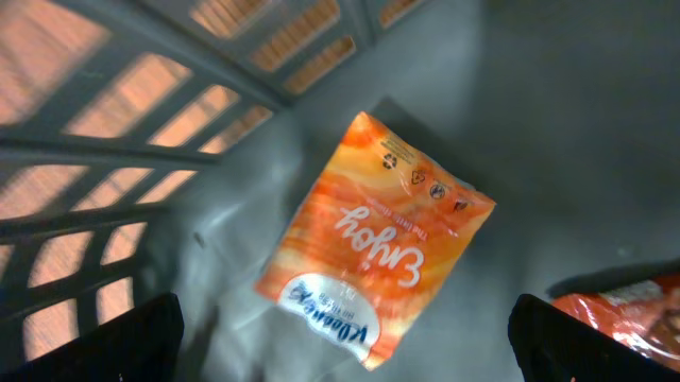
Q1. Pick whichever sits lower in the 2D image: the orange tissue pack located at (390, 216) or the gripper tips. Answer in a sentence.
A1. The gripper tips are lower in the 2D image.

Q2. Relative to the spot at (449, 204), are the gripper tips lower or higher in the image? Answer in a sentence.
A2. In the image, the gripper tips appear lower than the spot at (449, 204).

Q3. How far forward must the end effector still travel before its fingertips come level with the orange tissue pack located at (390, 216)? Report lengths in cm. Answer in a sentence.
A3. The orange tissue pack located at (390, 216) lies ahead of the gripper tips, along the gripper axis, by 2.1 cm.

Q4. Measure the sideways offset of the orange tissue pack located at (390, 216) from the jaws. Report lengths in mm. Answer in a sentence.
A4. Lining my fingers up with the orange tissue pack located at (390, 216) takes a sideways move of 15 mm to the right.

